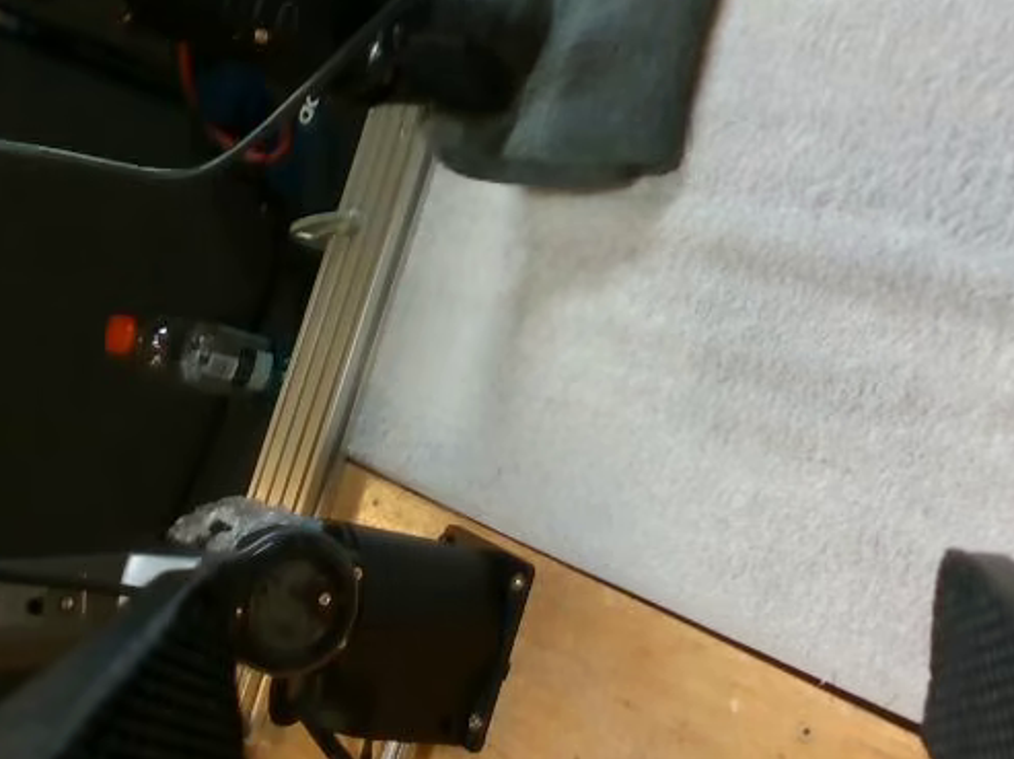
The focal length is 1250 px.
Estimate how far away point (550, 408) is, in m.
0.611
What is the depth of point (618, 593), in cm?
53.7
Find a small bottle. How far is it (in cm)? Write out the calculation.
Pixel: (219, 358)
Opposite edges: (189, 385), (199, 322)
Size in pixels = sqrt((199 - 189)^2 + (385 - 322)^2) = 64 px
True size: about 7.0 cm
Distance = focal length * true size / size in pixels = 1250 * 7.0 / 64 = 136.7 cm
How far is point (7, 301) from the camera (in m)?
1.326
